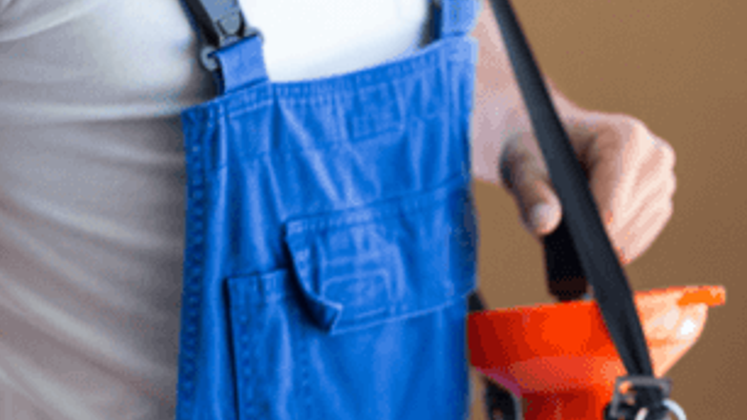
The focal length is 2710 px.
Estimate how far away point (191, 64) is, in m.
1.651
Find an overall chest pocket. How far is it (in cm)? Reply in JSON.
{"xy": [355, 357], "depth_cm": 176.4}
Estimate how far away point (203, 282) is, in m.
1.678
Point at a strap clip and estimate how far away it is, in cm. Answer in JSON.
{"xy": [213, 8], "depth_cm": 164.1}
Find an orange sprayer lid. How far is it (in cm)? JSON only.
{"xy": [579, 352], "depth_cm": 174.2}
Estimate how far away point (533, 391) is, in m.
1.786
